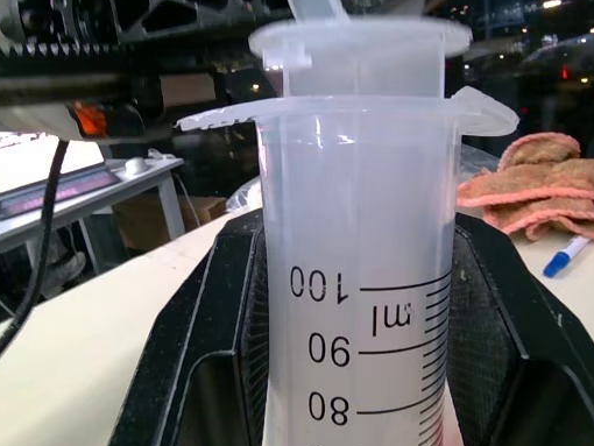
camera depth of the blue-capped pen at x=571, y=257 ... 44.4 cm.
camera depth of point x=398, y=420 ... 7.6 cm.
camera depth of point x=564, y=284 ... 41.4 cm.
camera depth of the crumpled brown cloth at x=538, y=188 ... 49.2 cm.
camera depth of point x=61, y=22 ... 11.3 cm.
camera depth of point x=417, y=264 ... 7.2 cm.
